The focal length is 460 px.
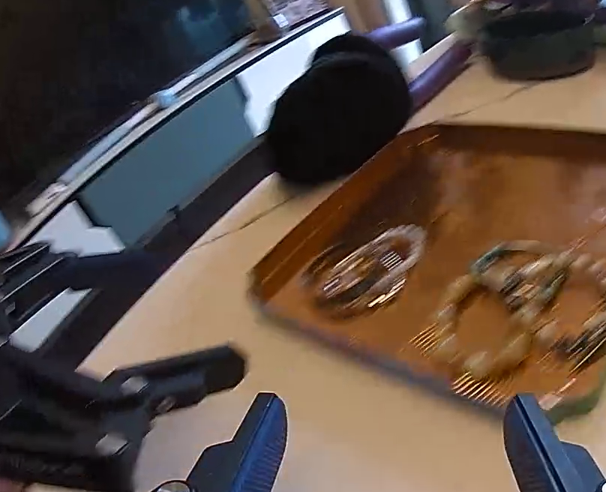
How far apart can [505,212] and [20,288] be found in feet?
1.005

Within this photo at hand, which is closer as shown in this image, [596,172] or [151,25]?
[596,172]

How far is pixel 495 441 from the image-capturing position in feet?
0.612

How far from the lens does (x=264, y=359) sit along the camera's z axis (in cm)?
29.9

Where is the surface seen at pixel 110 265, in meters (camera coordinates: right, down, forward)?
(-0.105, 0.009, 0.236)

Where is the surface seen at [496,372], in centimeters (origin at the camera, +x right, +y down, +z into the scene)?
(9.6, 6.3, 21.0)

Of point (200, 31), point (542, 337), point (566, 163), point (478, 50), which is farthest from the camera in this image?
point (200, 31)

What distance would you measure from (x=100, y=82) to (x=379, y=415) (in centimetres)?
137.4

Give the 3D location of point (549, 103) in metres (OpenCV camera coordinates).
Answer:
(0.248, -0.155, 0.414)

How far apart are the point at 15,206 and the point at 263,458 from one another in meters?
1.338

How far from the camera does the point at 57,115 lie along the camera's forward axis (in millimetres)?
1200

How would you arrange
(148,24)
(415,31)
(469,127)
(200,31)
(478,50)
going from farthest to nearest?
1. (200,31)
2. (148,24)
3. (478,50)
4. (415,31)
5. (469,127)

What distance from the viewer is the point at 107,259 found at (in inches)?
9.26

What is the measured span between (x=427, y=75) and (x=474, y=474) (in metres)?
0.475

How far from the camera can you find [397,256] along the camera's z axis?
318 mm

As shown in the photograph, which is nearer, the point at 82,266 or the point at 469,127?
the point at 82,266

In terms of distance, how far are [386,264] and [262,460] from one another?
23.2cm

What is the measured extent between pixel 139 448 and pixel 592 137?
367mm

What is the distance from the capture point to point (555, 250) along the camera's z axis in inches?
10.20

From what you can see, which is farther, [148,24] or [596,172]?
[148,24]

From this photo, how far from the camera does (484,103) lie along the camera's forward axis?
466mm

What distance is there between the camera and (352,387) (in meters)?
0.250

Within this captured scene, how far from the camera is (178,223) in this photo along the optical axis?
4.827 feet
